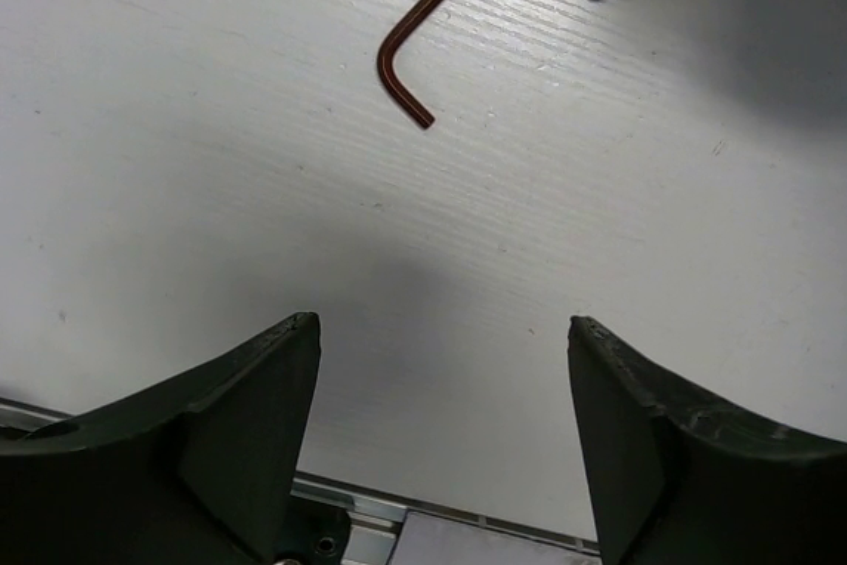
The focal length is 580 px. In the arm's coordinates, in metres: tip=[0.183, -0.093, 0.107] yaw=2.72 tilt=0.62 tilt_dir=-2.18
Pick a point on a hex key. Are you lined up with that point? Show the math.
Hex key: pixel (388, 56)
Where the gripper would land if lowered vertically: (420, 239)
Error right in the image ~ -0.011 m
Error up in the image ~ 0.072 m
Image right, in the arm's axes = (cos(yaw), sin(yaw)) = (cos(2.72), sin(2.72)) = (-0.912, 0.409)
Image up, in the arm's axes = (-sin(yaw), cos(yaw)) = (-0.409, -0.912)
Move = error right * image right + error up * image up = -0.011 * (-0.912, 0.409) + 0.072 * (-0.409, -0.912) = (-0.019, -0.070) m
New position = tip + move = (0.183, -0.093) + (-0.019, -0.070) = (0.164, -0.163) m
Length of the move = sqrt((-0.019)**2 + (-0.070)**2) = 0.073 m
Lined up (within 0.02 m)? 0.073 >= 0.02, so no
